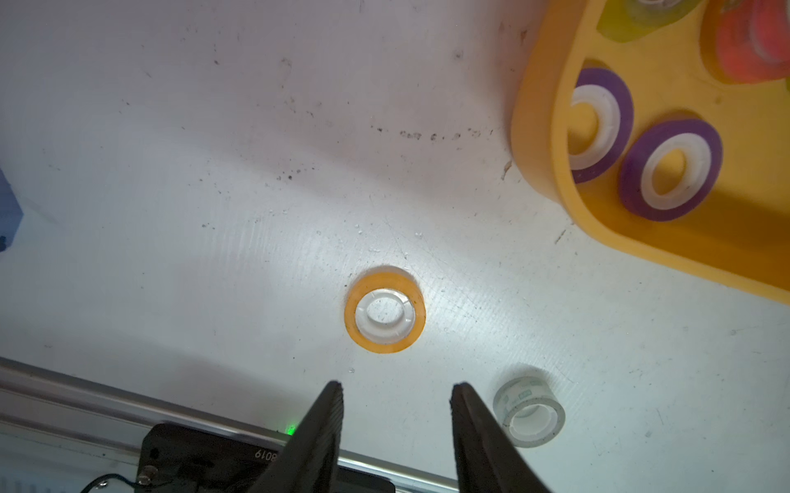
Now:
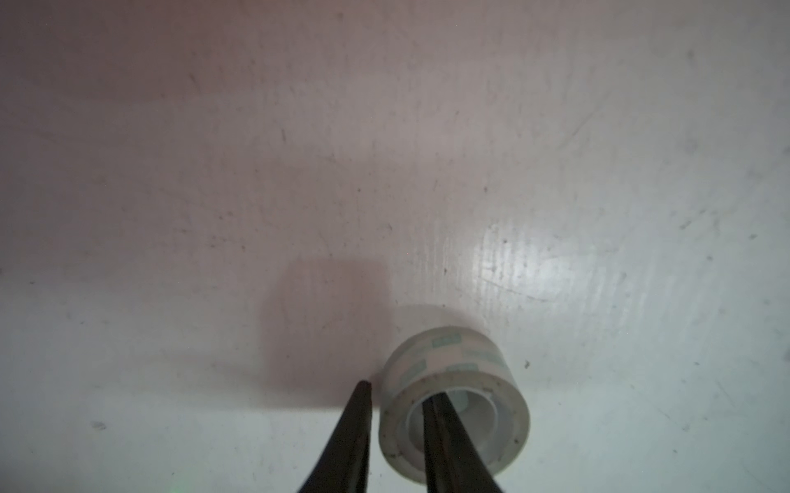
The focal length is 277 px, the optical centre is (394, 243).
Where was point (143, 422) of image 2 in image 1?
[372, 376]
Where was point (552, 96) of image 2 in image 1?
[609, 315]
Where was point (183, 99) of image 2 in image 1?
[492, 266]
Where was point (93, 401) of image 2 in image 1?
[358, 358]
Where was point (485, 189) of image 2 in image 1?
[574, 335]
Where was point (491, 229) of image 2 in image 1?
[569, 349]
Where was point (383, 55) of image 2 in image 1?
[565, 282]
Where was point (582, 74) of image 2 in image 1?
[621, 313]
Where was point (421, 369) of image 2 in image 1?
[526, 395]
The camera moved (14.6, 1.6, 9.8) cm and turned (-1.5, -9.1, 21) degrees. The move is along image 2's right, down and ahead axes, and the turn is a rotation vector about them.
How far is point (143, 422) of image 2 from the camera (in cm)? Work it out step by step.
Match in image 1: (372, 376)
Lens distortion: small, but non-square pixels can throw off triangulation
Depth ≈ 10.7 cm
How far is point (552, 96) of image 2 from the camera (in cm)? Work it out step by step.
Match in image 1: (609, 315)
Lens distortion: small, but non-square pixels can throw off triangulation
Depth ≈ 7.1 cm
